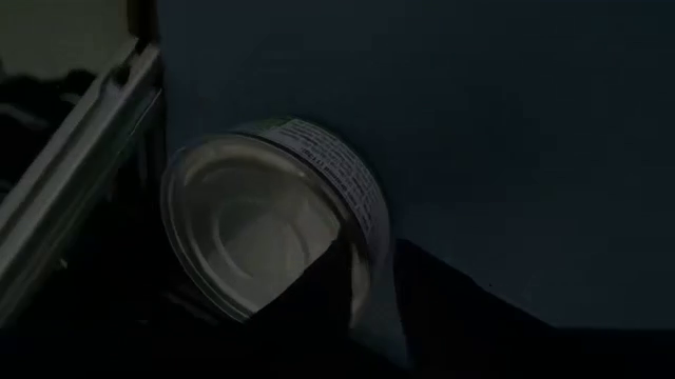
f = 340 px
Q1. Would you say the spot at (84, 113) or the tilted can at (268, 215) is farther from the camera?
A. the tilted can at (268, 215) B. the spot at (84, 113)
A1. B.

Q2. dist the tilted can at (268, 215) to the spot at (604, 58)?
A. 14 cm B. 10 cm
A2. B.

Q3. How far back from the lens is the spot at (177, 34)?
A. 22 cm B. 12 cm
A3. B.

